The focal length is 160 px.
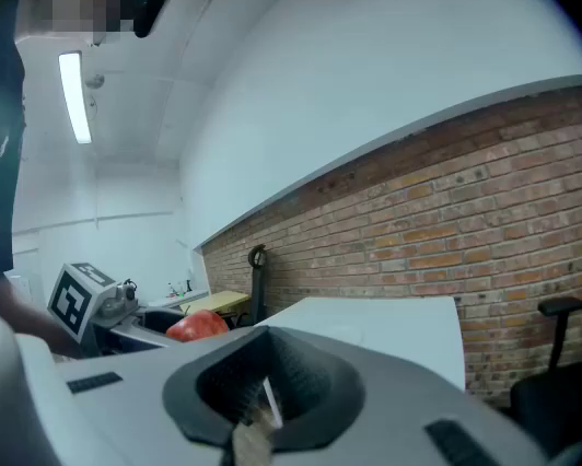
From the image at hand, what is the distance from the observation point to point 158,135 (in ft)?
5.703

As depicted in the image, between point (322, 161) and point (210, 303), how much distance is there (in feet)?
4.606

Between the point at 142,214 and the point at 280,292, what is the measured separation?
7.233ft

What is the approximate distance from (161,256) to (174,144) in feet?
5.530

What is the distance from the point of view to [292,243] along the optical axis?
3.466 ft

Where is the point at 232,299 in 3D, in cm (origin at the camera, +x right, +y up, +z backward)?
(-52.0, -58.8, -135.4)

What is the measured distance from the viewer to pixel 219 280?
6.197ft

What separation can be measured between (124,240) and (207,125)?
1.776m

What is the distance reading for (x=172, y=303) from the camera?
152.6cm

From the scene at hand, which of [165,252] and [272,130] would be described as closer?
[272,130]

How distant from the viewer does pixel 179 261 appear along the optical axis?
2044 millimetres

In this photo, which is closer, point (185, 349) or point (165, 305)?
point (185, 349)

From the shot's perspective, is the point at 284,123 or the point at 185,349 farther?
the point at 284,123

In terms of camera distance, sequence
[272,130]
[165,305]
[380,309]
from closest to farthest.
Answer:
1. [380,309]
2. [272,130]
3. [165,305]

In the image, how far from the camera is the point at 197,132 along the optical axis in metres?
1.722

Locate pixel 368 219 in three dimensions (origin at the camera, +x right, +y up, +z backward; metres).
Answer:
(0.357, 0.067, -0.743)

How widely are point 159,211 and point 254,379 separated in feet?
8.918

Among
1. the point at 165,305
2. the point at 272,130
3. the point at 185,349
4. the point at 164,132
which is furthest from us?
the point at 164,132

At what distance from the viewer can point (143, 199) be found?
73.57 inches

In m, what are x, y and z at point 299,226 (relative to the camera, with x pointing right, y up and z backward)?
(0.050, 0.037, -1.016)

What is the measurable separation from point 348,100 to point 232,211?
1.050 m

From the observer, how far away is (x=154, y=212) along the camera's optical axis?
6.395 ft

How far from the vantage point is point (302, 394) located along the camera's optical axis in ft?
0.220
